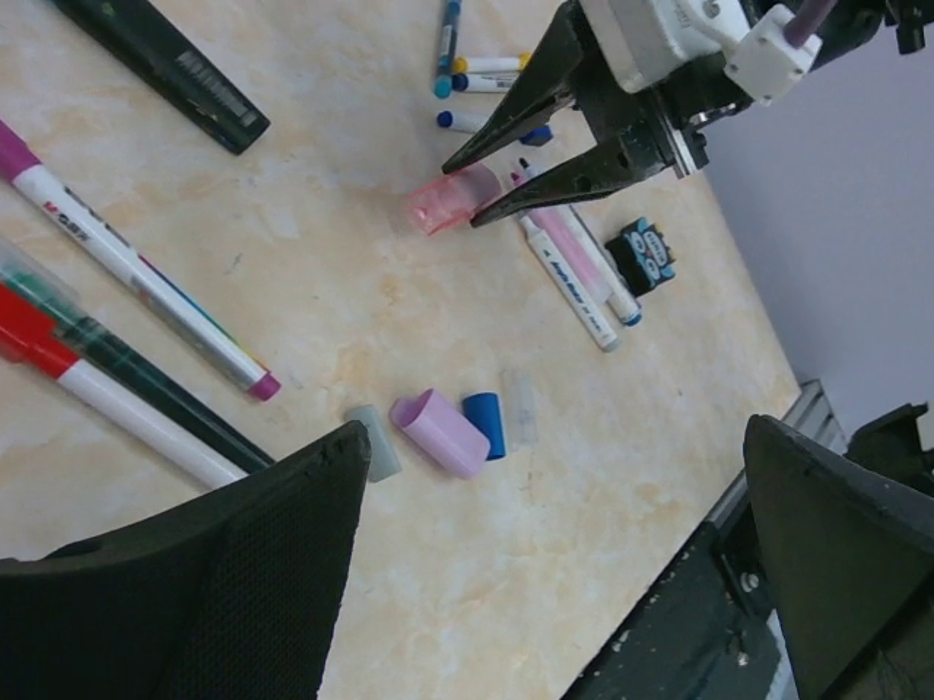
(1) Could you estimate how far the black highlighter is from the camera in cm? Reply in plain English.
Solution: Along the camera's viewing axis, the black highlighter is 23.4 cm out.
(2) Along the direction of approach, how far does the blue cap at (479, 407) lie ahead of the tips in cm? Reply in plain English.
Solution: The remaining forward travel before the fingers are even with the blue cap at (479, 407) is 9.3 cm.
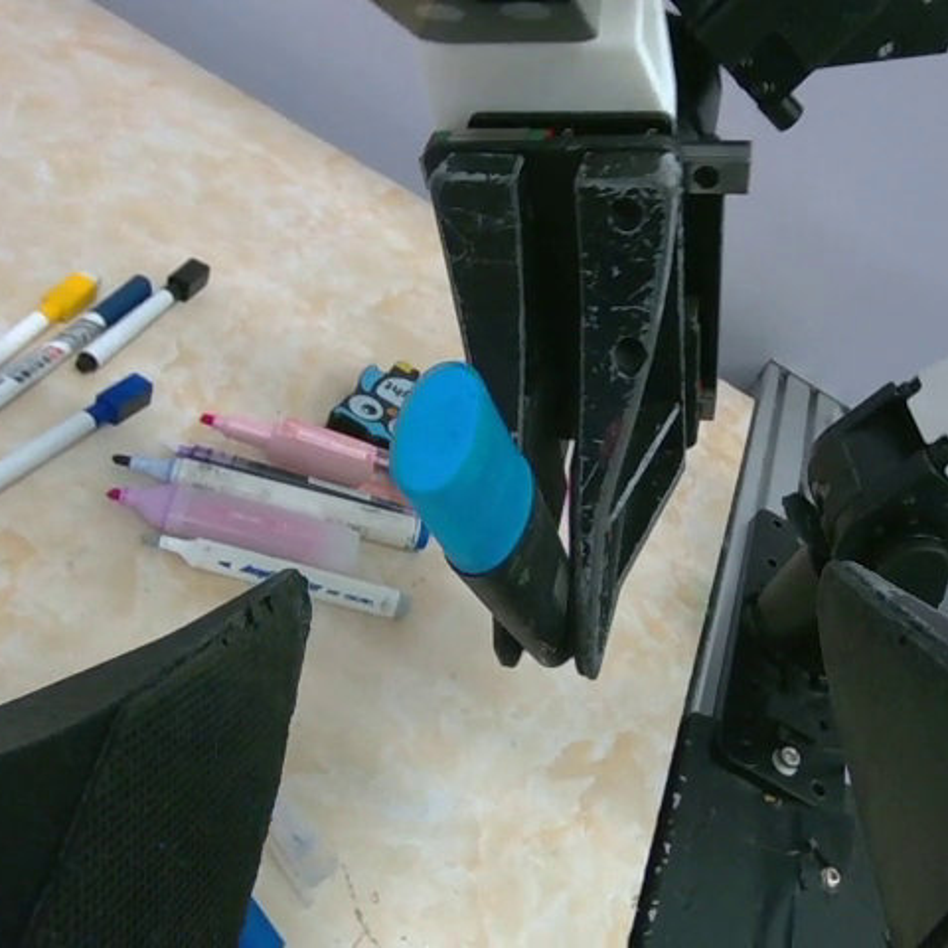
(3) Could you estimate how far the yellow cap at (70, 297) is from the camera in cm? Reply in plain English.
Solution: Along the camera's viewing axis, the yellow cap at (70, 297) is 40.8 cm out.
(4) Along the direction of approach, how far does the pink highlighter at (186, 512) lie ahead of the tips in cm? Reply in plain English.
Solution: The remaining forward travel before the fingers are even with the pink highlighter at (186, 512) is 13.1 cm.
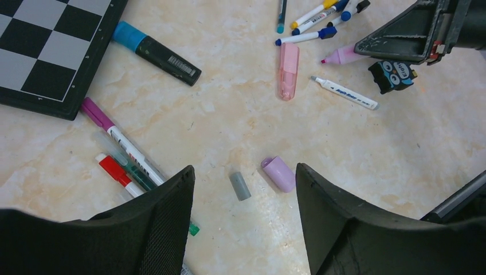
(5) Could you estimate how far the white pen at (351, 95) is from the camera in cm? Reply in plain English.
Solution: Along the camera's viewing axis, the white pen at (351, 95) is 35.1 cm out.
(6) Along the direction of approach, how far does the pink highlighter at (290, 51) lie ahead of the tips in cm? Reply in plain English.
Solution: The remaining forward travel before the fingers are even with the pink highlighter at (290, 51) is 22.7 cm.
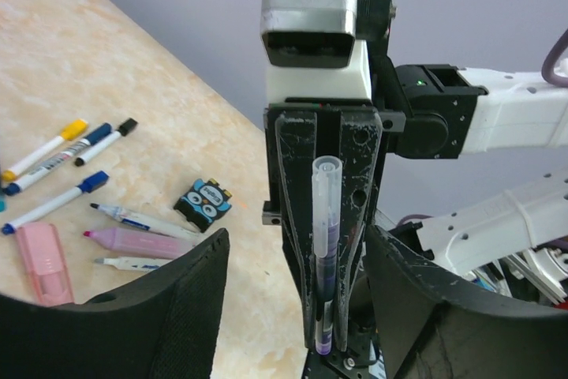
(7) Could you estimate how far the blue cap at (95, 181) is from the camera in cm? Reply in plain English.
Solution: Along the camera's viewing axis, the blue cap at (95, 181) is 34.2 cm out.
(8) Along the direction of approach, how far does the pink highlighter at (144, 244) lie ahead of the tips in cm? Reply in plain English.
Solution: The remaining forward travel before the fingers are even with the pink highlighter at (144, 244) is 9.2 cm.
